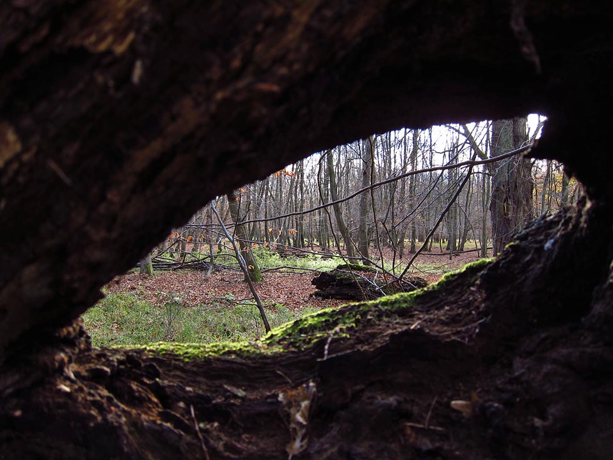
Check which of the thin branch at 396,179 and the surface at 435,5 is farther from the camera.
1) the thin branch at 396,179
2) the surface at 435,5
1
Estimate the camera's range to the surface at 288,358.
1) 16.2 feet
2) 73.5 feet
3) 34.5 feet
4) 7.6 feet
4
How much farther off is the surface at 593,388 than the surface at 0,22?
1) 1.4 feet
2) 0.8 feet
1
Please compute the straight-line distance between the surface at 435,5 and the thin branch at 396,179.
1) 6.4 feet
2) 17.8 feet
3) 10.7 feet
4) 3.8 feet
4
The surface at 593,388 from the surface at 0,22, distance?
1) 5.9 feet
2) 15.9 feet
3) 9.7 feet
4) 26.2 feet
3
